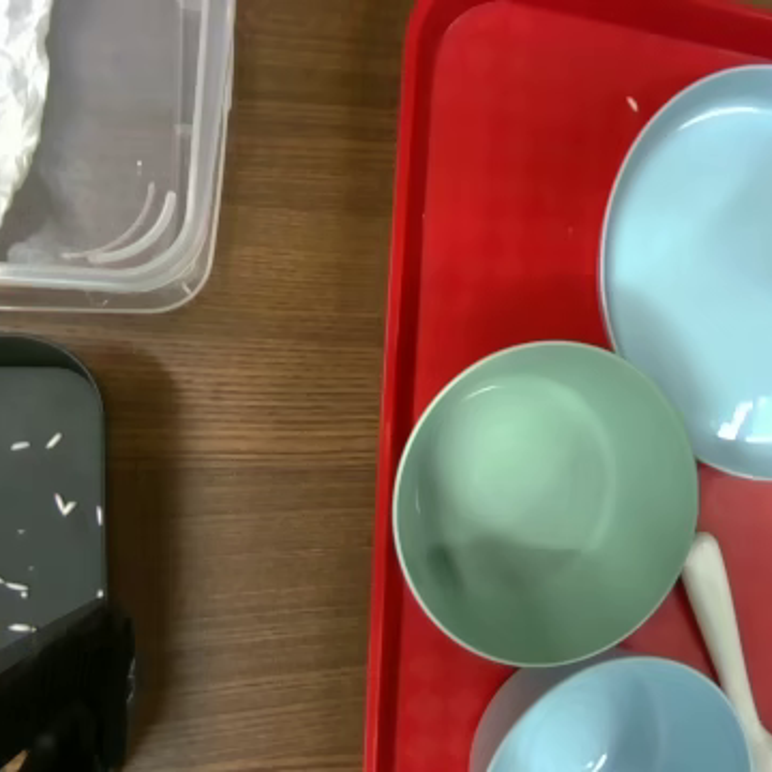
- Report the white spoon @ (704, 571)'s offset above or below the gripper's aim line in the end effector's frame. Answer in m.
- Down by 0.140 meters.
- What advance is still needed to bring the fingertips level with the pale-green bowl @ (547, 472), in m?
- 0.181 meters.
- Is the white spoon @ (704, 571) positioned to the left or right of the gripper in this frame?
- Right.
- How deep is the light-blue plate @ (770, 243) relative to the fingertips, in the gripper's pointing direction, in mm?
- 251 millimeters.
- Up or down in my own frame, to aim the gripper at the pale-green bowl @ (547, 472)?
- Down.
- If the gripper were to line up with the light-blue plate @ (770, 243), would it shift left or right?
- Right.
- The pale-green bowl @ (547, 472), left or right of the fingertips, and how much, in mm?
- Right by 30 millimeters.
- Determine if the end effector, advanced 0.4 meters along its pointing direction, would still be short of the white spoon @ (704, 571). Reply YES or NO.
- NO.
